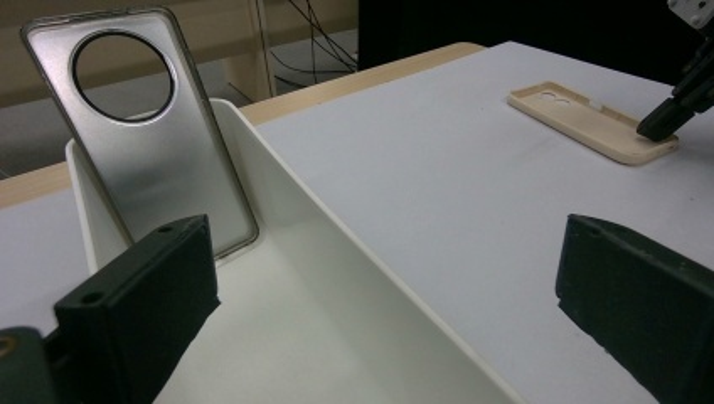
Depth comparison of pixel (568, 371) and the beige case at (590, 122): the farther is the beige case at (590, 122).
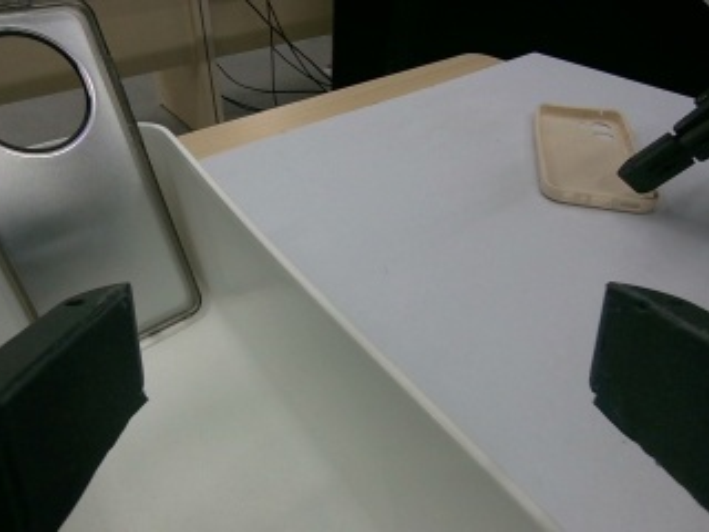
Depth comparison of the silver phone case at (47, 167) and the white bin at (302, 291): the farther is the silver phone case.
